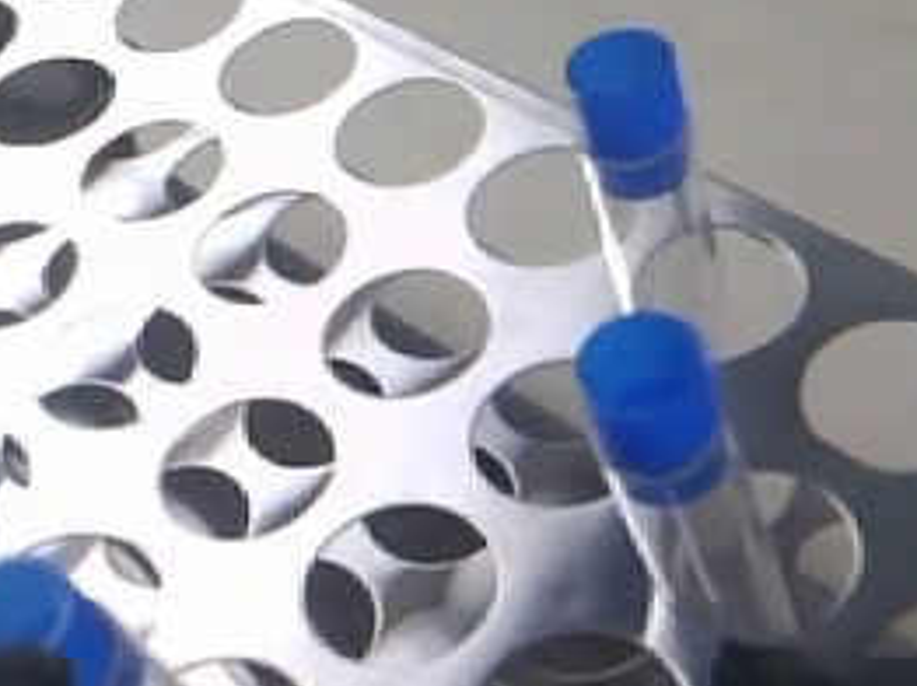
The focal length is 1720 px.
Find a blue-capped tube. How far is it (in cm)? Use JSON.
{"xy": [649, 369], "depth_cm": 14.7}
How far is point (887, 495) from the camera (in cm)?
17.8
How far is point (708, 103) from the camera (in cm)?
36.1
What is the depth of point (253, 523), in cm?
19.7
